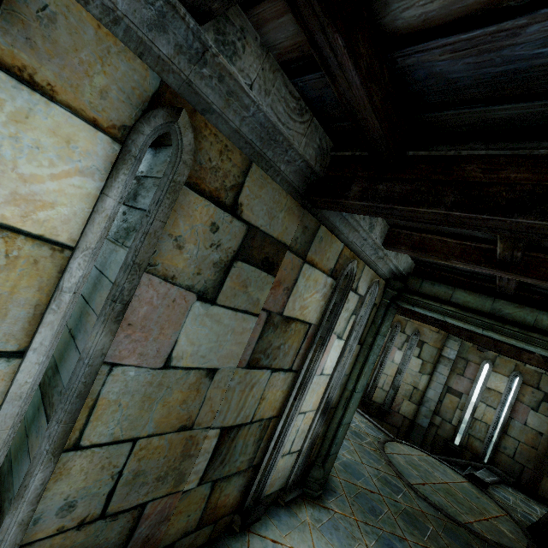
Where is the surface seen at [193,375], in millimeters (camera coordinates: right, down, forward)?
(-684, 866, 2340)

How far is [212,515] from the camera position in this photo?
3.08m

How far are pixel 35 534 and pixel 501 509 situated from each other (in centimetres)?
1027

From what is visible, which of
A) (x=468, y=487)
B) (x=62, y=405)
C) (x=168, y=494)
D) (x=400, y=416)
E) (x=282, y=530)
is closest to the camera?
(x=62, y=405)

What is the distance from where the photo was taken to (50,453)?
65.6 inches

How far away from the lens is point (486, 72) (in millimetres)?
1376

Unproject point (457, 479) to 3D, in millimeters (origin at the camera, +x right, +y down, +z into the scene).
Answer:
(5284, 5900, 7883)

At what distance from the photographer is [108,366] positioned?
1.81 metres

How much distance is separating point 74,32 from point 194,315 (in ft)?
5.70

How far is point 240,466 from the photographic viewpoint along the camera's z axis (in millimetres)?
3195

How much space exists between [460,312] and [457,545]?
442cm

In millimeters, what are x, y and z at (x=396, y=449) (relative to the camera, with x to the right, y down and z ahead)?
(3587, 5173, 8055)

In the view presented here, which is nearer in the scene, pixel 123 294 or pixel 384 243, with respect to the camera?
pixel 123 294

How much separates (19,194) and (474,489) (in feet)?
37.3

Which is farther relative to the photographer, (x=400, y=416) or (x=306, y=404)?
(x=400, y=416)

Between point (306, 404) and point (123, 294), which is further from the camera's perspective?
point (306, 404)

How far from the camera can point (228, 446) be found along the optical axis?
9.63 feet

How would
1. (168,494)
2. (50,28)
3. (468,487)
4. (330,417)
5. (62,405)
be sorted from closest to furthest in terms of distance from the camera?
1. (50,28)
2. (62,405)
3. (168,494)
4. (330,417)
5. (468,487)

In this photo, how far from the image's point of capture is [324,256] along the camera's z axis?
3.22 m

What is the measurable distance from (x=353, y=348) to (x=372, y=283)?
43.0 inches

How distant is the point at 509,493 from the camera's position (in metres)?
8.49

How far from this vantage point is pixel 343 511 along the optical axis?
15.0ft

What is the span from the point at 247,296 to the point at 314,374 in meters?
1.89
